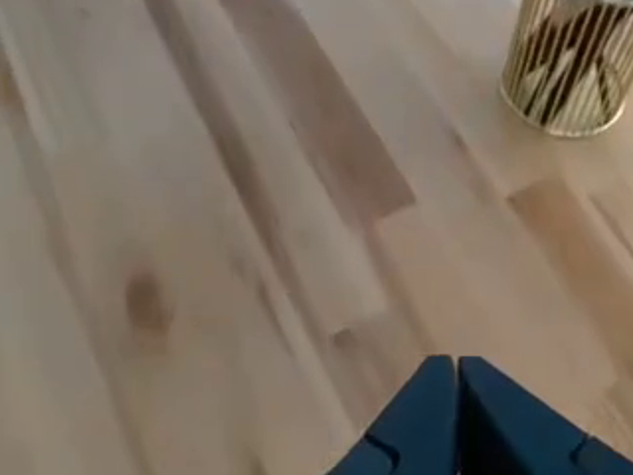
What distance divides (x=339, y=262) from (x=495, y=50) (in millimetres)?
181

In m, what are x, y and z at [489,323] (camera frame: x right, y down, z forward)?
(0.089, 0.044, 0.318)

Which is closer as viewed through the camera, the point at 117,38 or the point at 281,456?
the point at 281,456

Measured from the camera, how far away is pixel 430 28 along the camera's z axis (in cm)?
41.9

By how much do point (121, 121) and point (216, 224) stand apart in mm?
92

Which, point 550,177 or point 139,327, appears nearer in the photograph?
point 139,327

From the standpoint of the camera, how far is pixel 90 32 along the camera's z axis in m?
0.43

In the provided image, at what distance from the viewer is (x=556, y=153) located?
1.201 feet

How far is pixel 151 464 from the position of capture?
11.68 inches

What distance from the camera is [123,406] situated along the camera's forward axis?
12.24 inches

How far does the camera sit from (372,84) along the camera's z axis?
15.67 inches

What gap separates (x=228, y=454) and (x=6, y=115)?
24.1 cm

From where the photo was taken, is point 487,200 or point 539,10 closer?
point 539,10

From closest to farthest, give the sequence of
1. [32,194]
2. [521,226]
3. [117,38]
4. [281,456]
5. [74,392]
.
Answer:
1. [281,456]
2. [74,392]
3. [521,226]
4. [32,194]
5. [117,38]

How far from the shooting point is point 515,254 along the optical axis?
0.34 meters

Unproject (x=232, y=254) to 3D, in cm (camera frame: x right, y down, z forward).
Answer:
(-4.3, 0.9, 34.7)

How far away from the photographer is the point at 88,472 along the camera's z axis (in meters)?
0.30

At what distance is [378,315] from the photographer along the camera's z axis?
32.4cm

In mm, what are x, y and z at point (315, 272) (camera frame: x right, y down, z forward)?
(1, 18, 338)

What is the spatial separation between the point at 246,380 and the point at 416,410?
242mm

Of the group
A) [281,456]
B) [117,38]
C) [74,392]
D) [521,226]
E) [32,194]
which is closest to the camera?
[281,456]

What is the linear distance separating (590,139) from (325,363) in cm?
20.7

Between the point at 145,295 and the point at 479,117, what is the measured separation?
0.21 m
